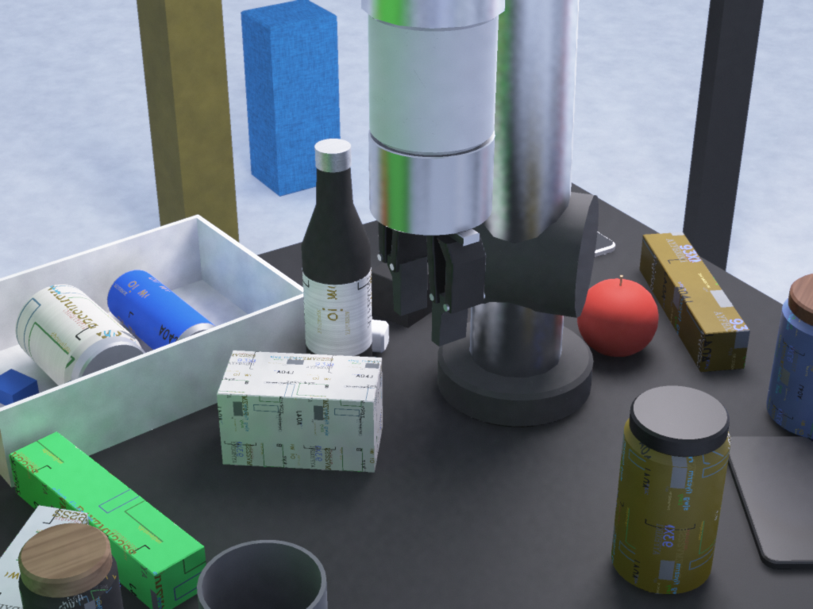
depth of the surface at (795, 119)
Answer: 349.4 cm
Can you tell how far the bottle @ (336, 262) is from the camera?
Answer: 113.5 cm
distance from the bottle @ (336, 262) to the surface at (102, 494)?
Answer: 27.5 cm
